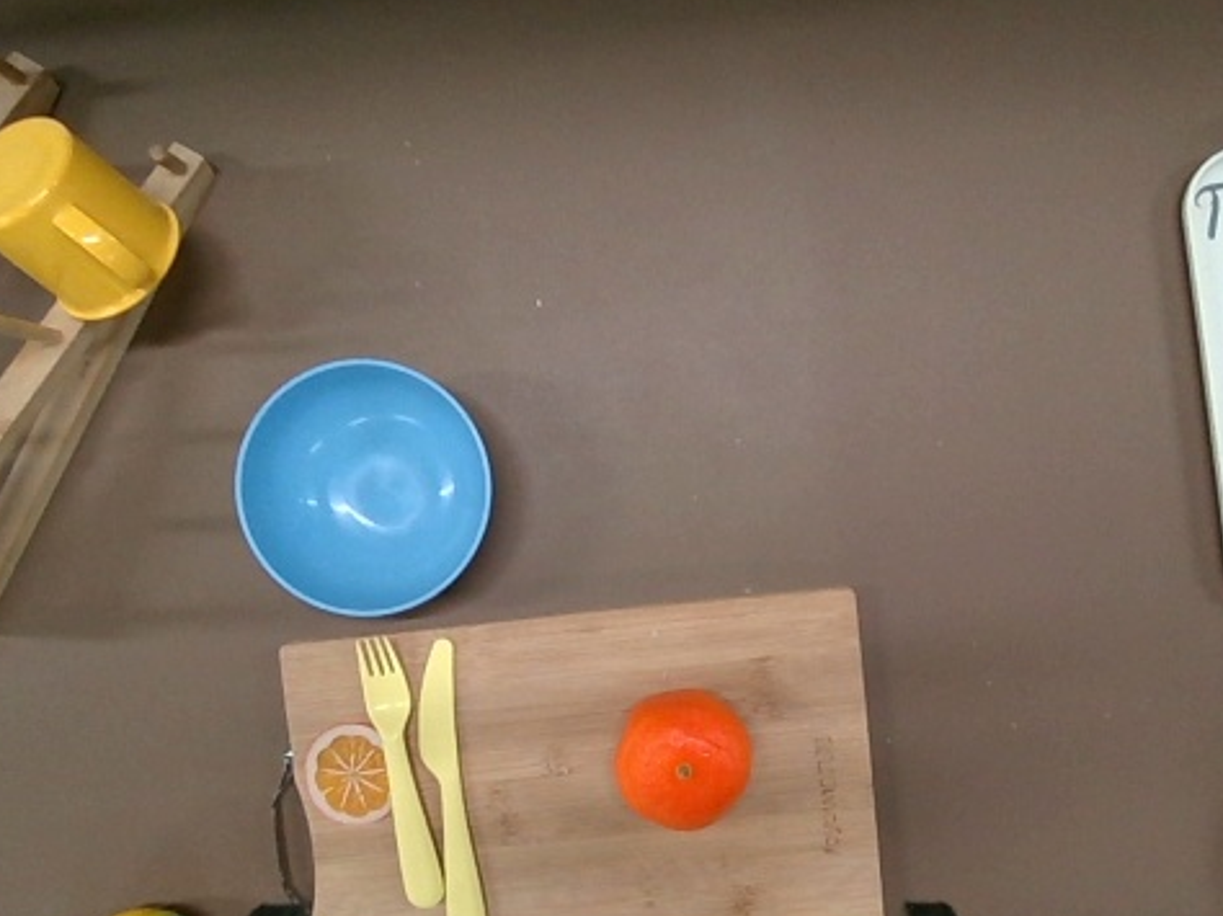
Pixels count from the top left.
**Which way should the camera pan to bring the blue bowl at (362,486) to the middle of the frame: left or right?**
Left

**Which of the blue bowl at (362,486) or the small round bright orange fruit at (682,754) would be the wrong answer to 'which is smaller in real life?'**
The blue bowl

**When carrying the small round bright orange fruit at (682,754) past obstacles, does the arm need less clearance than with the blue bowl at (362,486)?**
Yes

